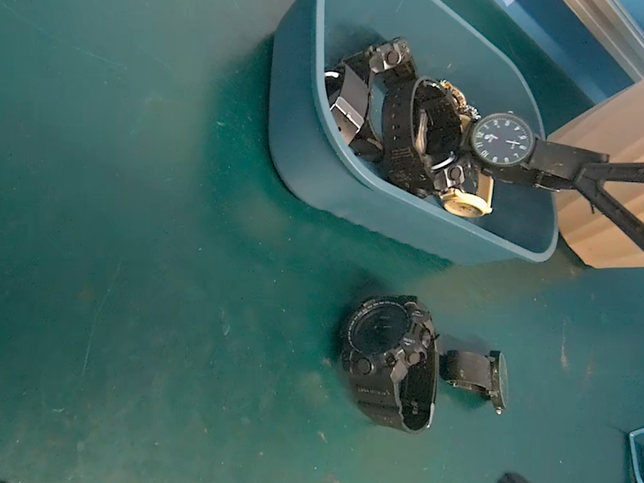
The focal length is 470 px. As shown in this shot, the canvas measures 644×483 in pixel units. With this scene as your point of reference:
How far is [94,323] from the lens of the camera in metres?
0.200

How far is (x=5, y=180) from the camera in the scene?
0.606 feet

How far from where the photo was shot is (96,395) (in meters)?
0.196

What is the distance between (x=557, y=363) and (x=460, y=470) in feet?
0.570

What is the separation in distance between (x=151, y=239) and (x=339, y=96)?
0.411 ft

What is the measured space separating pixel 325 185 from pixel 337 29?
0.132 meters

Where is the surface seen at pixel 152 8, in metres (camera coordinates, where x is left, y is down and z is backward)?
(0.097, -0.125, -0.249)

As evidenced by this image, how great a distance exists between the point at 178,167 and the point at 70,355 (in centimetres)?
10.2

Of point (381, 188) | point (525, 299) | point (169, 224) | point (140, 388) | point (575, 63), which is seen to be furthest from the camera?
point (575, 63)

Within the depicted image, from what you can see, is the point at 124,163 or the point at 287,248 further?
the point at 287,248

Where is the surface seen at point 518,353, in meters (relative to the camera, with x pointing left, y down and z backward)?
(-0.160, 0.086, -0.430)

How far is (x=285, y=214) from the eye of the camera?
287 mm

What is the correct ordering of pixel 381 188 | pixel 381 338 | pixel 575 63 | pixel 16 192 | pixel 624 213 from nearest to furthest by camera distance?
pixel 16 192 → pixel 381 188 → pixel 381 338 → pixel 624 213 → pixel 575 63

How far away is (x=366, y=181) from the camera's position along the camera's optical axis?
0.248 metres

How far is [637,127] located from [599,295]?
18.6cm

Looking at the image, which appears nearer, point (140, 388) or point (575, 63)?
point (140, 388)

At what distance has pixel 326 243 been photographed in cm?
30.5

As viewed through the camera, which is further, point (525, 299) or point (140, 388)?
point (525, 299)

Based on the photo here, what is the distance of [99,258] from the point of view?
0.678 feet

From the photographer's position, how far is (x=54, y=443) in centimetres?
18.2

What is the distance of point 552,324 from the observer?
47.9 cm

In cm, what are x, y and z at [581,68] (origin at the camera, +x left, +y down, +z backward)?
(-32.8, -21.2, -64.3)

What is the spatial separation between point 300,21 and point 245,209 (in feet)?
0.347
